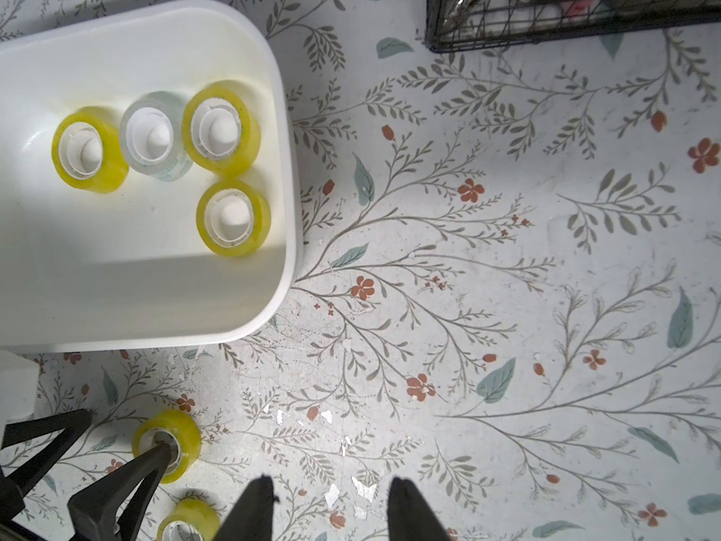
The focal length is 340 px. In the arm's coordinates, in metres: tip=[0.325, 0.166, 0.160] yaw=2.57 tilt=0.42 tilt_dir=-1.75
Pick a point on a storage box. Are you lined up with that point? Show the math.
Storage box: pixel (17, 239)
Where the gripper would land: (374, 359)
Error right in the image ≈ -0.274 m
Error up in the image ≈ 0.081 m
Image right, in the arm's axes = (cos(yaw), sin(yaw)) = (cos(2.57), sin(2.57)) = (-0.841, 0.541)
Image up, in the arm's axes = (-sin(yaw), cos(yaw)) = (-0.541, -0.841)
Move = error right × image right + error up × image up = -0.274 × (-0.841, 0.541) + 0.081 × (-0.541, -0.841) = (0.187, -0.216) m
Target = tip + move = (0.325, 0.166) + (0.187, -0.216) = (0.512, -0.050) m
Length of the move = √(0.187² + (-0.216)²) = 0.286 m
Lined up (within 0.02 m)? 0.286 ≥ 0.02, so no
